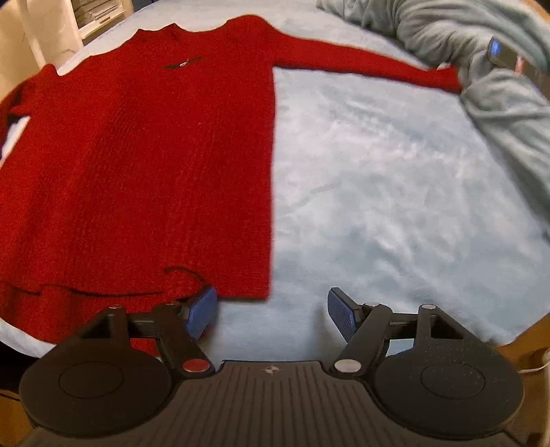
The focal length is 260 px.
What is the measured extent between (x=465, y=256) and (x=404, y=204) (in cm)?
8.8

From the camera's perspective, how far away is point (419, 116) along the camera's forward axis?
1.072 ft

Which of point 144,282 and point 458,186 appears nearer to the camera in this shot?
point 144,282

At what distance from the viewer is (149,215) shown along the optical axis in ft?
0.696

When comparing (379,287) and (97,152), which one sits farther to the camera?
(97,152)

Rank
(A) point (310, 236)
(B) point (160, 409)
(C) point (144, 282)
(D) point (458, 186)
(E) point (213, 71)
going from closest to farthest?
(B) point (160, 409) < (C) point (144, 282) < (A) point (310, 236) < (D) point (458, 186) < (E) point (213, 71)

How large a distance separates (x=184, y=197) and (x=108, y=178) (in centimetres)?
9.3

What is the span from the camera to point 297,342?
0.575 ft

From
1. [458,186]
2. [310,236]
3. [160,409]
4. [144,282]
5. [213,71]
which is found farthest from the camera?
[213,71]

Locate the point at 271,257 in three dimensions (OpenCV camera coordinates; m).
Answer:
(-0.001, 0.022, 0.206)

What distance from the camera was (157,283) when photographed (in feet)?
0.598

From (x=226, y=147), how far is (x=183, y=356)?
0.231 metres

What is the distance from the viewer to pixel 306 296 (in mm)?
192

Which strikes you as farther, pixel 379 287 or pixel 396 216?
pixel 396 216

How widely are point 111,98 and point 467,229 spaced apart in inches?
20.00

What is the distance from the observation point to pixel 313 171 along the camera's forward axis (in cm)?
25.2

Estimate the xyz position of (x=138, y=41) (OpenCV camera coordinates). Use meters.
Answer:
(-0.303, -0.425, 0.401)

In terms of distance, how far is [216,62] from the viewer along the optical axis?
34.9 centimetres

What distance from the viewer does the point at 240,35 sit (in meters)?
0.386

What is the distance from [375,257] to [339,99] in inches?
9.56

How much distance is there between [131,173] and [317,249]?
19.8 cm

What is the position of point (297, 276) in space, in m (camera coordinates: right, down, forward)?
(0.020, 0.036, 0.199)

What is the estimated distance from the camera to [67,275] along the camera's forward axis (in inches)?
6.52
